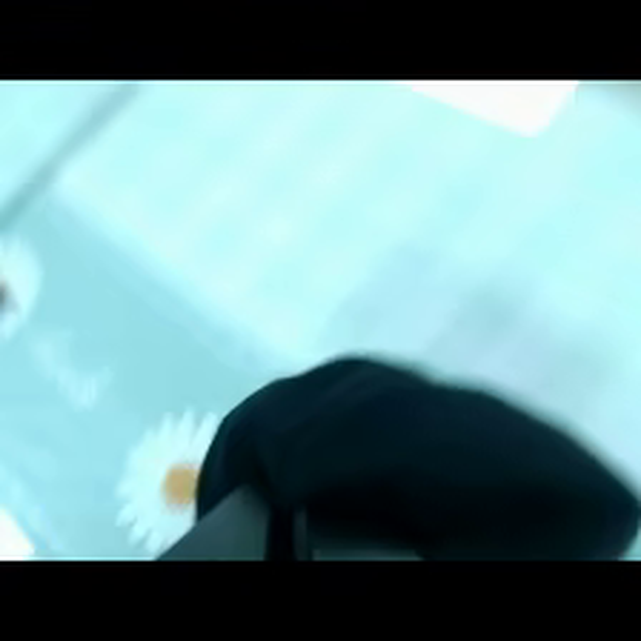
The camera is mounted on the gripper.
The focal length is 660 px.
Estimate the real-world distance between pixel (x=93, y=353) and pixel (x=565, y=296). Give it in centimeters. A rough figure will do. Number only.
41
Judging by depth only, is pixel (x=447, y=373) nearer to the viewer than pixel (x=93, y=353)? Return a boolean.
True
What's the length of the vector from pixel (x=181, y=410) to pixel (x=190, y=476)? Give it in centimeters. A rough figure will do. Number only.
6
